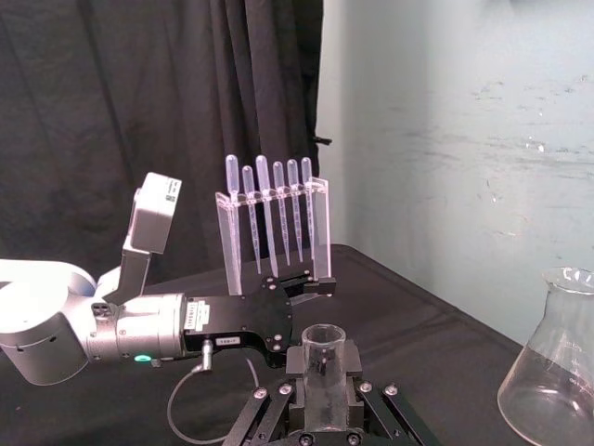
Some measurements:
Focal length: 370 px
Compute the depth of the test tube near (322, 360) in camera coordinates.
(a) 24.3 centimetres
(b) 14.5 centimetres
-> b
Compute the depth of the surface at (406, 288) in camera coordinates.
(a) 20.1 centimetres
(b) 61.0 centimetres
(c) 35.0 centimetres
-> b
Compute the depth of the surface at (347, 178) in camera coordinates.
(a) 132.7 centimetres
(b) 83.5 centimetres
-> a
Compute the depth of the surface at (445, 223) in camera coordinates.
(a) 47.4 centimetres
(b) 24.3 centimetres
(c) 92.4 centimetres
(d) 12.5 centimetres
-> c
